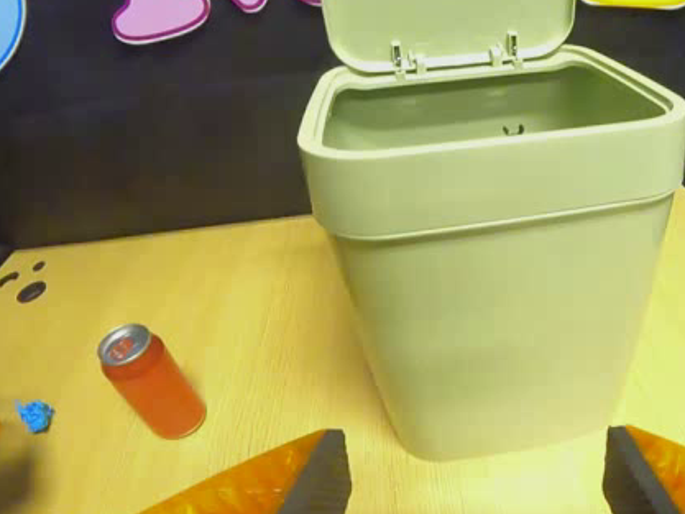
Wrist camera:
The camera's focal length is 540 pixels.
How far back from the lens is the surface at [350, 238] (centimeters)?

25.6 cm

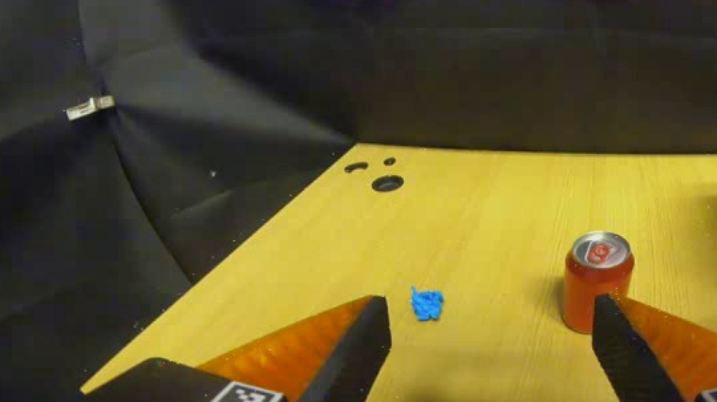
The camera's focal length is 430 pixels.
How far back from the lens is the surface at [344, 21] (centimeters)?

60.1 cm

